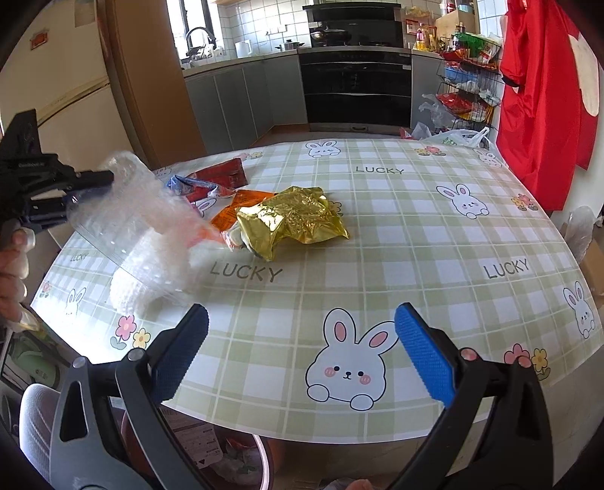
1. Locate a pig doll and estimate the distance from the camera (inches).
Not visible
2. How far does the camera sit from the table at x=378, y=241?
Around 11.1 inches
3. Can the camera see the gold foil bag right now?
Yep
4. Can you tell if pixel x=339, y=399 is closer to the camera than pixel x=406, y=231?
Yep
